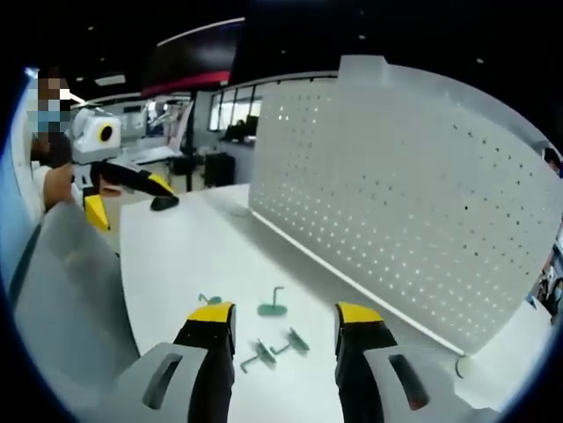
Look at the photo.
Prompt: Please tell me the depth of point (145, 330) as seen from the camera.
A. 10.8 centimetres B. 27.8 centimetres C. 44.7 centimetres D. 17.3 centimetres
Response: D

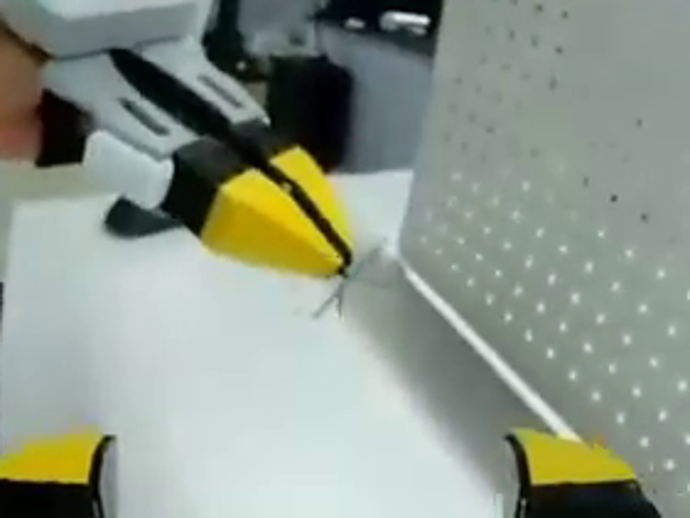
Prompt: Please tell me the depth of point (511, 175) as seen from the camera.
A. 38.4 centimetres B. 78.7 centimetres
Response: A

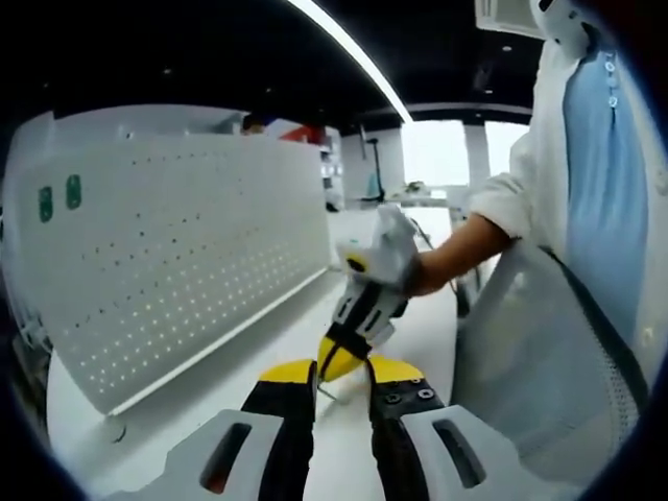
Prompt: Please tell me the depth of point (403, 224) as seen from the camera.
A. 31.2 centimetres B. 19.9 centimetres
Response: B

